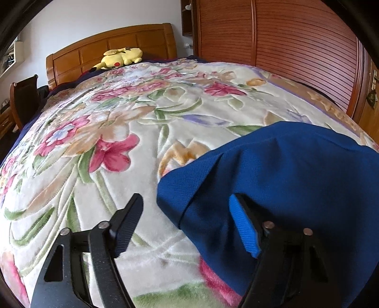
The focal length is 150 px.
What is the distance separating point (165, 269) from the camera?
102 millimetres

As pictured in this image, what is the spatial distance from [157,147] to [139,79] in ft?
2.199

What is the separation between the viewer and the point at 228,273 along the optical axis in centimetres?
8.6

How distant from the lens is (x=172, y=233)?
12.9 cm

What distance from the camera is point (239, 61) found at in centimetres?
80.6

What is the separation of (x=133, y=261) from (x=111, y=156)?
167mm

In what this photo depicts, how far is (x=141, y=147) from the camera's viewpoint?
23.2 cm

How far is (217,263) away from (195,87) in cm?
49.8

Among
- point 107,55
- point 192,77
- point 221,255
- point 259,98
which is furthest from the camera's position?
point 107,55

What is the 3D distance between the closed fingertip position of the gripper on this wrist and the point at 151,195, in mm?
50

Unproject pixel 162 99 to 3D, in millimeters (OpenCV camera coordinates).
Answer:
(-66, -170, 387)

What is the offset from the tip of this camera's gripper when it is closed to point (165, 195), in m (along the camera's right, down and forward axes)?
(-0.019, -0.001, 0.008)

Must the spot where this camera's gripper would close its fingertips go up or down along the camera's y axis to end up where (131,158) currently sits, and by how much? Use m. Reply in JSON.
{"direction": "up", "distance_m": 0.037}

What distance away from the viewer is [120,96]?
18.92 inches

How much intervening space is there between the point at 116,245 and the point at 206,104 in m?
0.352

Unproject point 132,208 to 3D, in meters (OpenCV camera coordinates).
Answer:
(-0.036, 0.034, 0.093)

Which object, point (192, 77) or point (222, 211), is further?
point (192, 77)

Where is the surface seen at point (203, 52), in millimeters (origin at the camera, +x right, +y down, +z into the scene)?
(173, -995, 1086)

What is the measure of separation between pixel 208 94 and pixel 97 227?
1.394 ft

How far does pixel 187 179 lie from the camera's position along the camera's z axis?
13.6cm

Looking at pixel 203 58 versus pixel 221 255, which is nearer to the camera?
pixel 221 255

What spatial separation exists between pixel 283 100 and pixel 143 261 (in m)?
0.536

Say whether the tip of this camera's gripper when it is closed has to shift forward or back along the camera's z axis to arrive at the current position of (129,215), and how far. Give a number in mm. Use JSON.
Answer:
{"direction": "back", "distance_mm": 44}

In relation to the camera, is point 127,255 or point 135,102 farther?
point 135,102

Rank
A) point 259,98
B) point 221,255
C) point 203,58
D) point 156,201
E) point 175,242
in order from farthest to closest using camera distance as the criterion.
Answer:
point 203,58, point 259,98, point 156,201, point 175,242, point 221,255

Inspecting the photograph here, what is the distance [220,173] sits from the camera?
13.3cm

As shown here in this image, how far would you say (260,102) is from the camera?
356 millimetres
